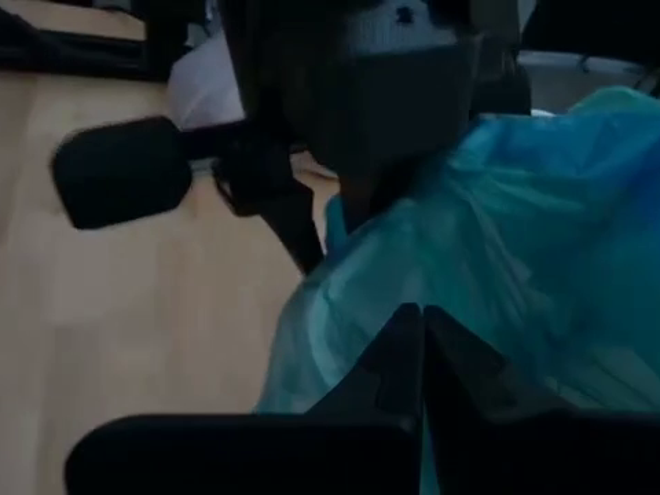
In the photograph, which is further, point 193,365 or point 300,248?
point 193,365

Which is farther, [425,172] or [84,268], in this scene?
[84,268]

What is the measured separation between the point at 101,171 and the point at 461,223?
0.13 m

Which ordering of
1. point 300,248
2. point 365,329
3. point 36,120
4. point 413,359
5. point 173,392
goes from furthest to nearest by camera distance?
point 36,120 > point 173,392 > point 300,248 > point 365,329 > point 413,359

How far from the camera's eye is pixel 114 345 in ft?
1.37

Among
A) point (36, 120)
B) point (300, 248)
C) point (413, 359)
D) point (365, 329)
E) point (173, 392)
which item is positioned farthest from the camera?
point (36, 120)

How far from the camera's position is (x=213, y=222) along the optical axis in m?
0.54

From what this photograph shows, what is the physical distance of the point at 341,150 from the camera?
0.462 ft

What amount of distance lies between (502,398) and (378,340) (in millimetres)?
28

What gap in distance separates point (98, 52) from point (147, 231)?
0.27 metres

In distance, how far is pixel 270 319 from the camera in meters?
0.47

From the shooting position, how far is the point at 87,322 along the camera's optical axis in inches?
16.68

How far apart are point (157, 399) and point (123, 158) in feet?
0.95

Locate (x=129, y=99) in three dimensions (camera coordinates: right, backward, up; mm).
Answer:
(-266, -622, 199)

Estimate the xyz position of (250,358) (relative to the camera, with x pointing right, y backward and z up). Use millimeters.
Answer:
(-76, -441, -109)

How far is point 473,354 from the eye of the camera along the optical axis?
0.240ft

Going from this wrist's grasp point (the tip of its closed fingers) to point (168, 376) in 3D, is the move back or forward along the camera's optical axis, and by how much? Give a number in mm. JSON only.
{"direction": "forward", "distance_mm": 305}

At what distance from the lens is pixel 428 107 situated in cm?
13.3

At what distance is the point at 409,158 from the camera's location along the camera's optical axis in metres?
0.14

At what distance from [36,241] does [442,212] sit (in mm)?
455

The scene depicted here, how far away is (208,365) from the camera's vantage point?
0.43 metres

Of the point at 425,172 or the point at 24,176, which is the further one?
the point at 24,176

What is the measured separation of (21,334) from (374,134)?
399 mm

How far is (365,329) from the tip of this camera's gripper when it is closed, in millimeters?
30

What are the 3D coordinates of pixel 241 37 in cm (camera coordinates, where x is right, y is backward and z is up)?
(-3.4, -17.4, 8.1)

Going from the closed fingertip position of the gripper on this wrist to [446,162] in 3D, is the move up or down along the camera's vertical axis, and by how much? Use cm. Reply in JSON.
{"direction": "up", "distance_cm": 4.6}

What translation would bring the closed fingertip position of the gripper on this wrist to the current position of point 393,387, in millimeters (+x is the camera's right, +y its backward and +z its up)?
(-14, 43, -2)
